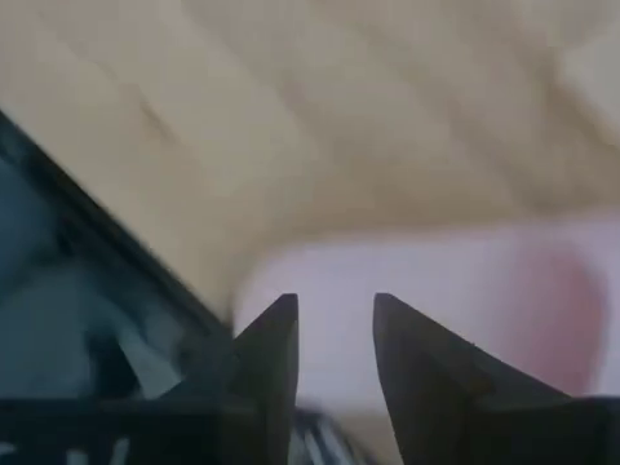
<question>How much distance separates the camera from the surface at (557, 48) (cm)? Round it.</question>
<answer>18 cm</answer>
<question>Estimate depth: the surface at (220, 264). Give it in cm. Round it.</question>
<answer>22 cm</answer>
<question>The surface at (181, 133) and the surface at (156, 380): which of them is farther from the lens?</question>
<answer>the surface at (156, 380)</answer>
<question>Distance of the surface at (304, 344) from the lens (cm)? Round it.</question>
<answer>22 cm</answer>
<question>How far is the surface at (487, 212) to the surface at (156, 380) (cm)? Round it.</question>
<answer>20 cm</answer>
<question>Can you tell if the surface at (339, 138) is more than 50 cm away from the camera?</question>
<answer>no</answer>
